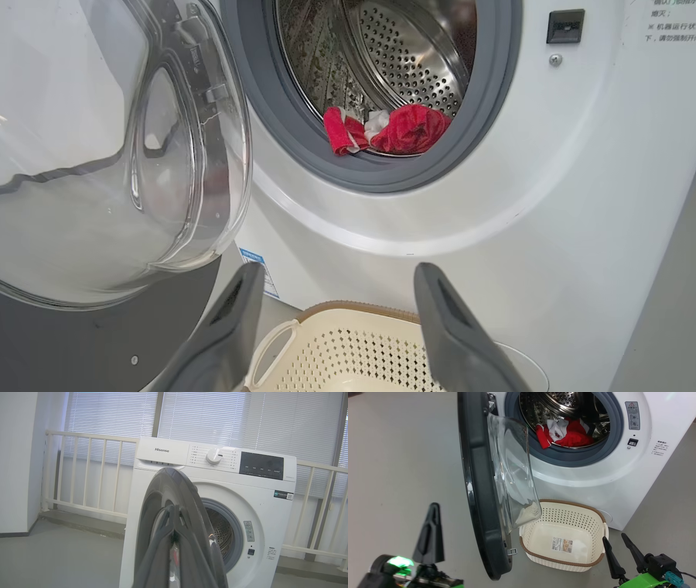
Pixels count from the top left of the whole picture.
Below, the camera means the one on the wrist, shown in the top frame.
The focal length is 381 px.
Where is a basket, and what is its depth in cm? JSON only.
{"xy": [311, 390], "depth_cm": 57.3}
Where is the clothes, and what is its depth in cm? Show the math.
Location: (389, 130)
Endpoints: (393, 154), (429, 107)
Size in pixels = √((429 - 393)² + (154 - 107)²) = 59 px
Physical size ≈ 7.3 cm
Distance = focal length × physical size / size in pixels = 381 × 7.3 / 59 = 47.1 cm
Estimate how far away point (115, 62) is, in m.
0.25
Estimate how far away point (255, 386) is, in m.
0.47
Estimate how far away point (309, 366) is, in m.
0.56
